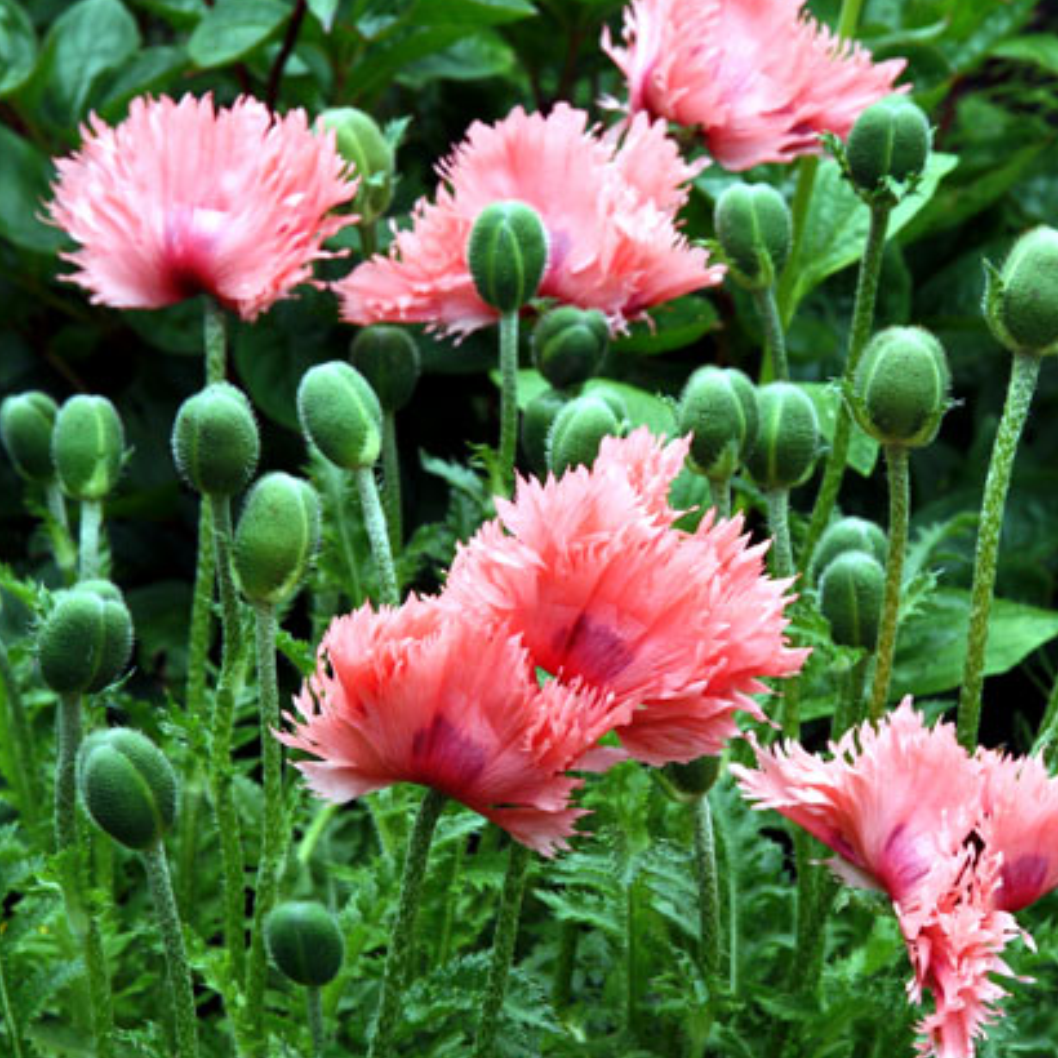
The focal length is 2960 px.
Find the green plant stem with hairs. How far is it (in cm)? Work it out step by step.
Location: (994, 535)
Edge pixels: (963, 741), (1020, 354)
Size in pixels = √((1020 − 963)² + (741 − 354)²) = 391 px
Physical size ≈ 10.5 cm
Depth = focal length × physical size / size in pixels = 2960 × 10.5 / 391 = 79.5 cm
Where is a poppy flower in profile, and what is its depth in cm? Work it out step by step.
Location: (576, 215)
Edge pixels: (336, 285), (687, 189)
Size in pixels = √((687 − 336)² + (285 − 189)²) = 364 px
Physical size ≈ 11.3 cm
Depth = focal length × physical size / size in pixels = 2960 × 11.3 / 364 = 91.9 cm
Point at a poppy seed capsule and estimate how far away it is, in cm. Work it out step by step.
Location: (274, 538)
Edge pixels: (261, 602), (290, 476)
Size in pixels = √((290 − 261)² + (602 − 476)²) = 129 px
Physical size ≈ 3.4 cm
Depth = focal length × physical size / size in pixels = 2960 × 3.4 / 129 = 78.0 cm
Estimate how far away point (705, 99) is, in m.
0.96
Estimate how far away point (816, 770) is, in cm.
72.3
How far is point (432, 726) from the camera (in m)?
0.68
